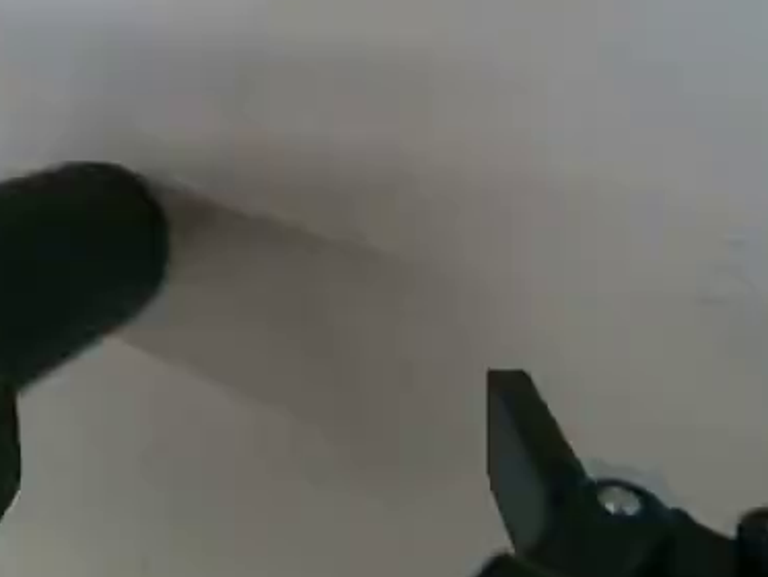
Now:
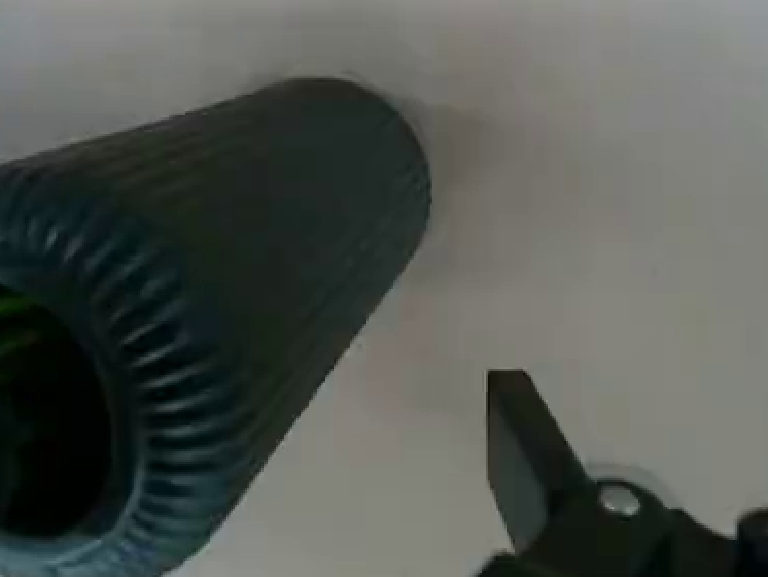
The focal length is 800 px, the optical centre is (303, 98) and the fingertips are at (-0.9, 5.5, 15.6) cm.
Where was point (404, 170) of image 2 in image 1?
[138, 253]
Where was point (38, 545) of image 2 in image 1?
out of view
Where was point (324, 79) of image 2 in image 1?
[96, 164]
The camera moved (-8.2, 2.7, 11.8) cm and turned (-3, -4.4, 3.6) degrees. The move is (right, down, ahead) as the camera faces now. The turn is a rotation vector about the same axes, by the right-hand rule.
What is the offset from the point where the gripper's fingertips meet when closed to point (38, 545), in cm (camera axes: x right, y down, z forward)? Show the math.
In image 1: out of view, so can't triangulate
Depth: about 16.4 cm
Right of the camera: about -5.5 cm
Down from the camera: about 9.3 cm
Offset = (right, down, depth) - fingertips = (-5.5, 9.3, 16.4) - (-0.9, 5.5, 15.6) = (-4.6, 3.8, 0.8) cm
Between the fingers? no
